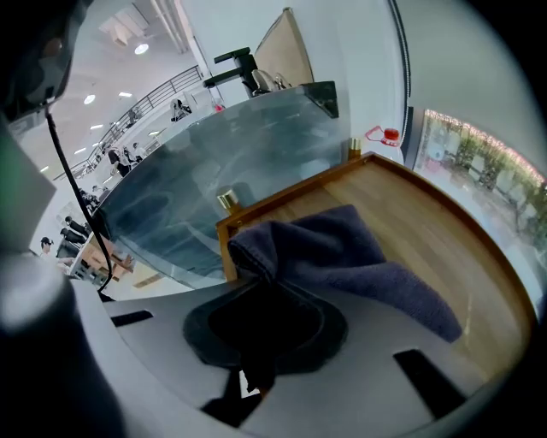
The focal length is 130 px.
Query: Of the surface at (x=167, y=258) and the cloth located at (x=342, y=257), which is a longer way from the camera?
Result: surface at (x=167, y=258)
Query: What is the distance between the camera and the surface at (x=163, y=204) (millimeters)? Roughly is fine. Digits only.
Result: 168
Query: Estimate the real-world distance between the surface at (x=167, y=258) and the cloth located at (x=342, y=257). Answer in millimeters. Roughly is fine. Digits only.
Result: 330
Query: Measure the surface at (x=169, y=174) to the surface at (x=371, y=155), straight line. Answer in millimeters. Roughly is fine. Digits only.
Result: 325
Query: At what distance from the camera does the surface at (x=252, y=174) appear (millimeters)? Roughly is fine. Digits only.
Result: 190
Query: Please report the distance between the lens and the surface at (x=382, y=170). Answer in millimeters. Roughly is fine. Digits only.
Result: 166
